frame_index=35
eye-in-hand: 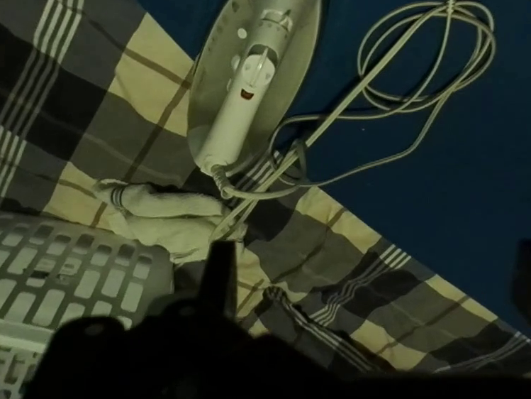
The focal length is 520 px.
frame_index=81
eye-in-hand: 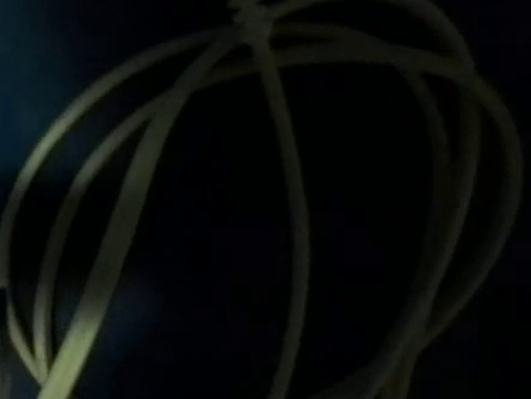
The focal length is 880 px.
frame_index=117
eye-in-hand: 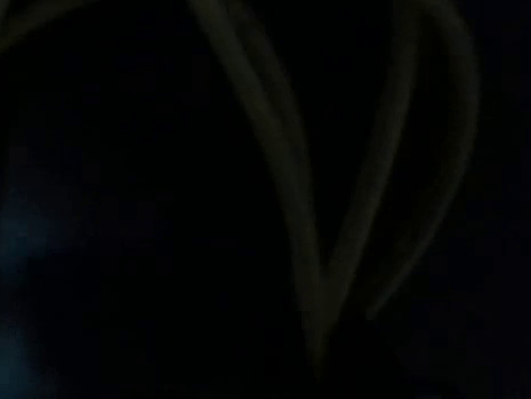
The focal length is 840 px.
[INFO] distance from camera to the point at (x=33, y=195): 151 mm
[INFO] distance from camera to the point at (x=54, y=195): 152 mm
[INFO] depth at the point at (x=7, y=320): 160 mm
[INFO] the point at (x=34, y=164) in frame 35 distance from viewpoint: 731 mm
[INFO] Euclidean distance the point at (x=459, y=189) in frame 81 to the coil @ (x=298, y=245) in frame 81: 41 mm
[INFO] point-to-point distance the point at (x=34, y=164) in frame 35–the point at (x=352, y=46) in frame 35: 465 mm
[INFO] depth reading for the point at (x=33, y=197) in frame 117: 151 mm
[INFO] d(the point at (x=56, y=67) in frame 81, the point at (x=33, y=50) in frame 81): 7 mm
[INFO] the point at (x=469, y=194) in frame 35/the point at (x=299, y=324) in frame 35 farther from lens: the point at (x=299, y=324) in frame 35
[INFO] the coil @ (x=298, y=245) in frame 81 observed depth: 230 mm
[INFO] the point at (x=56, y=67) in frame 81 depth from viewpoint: 211 mm
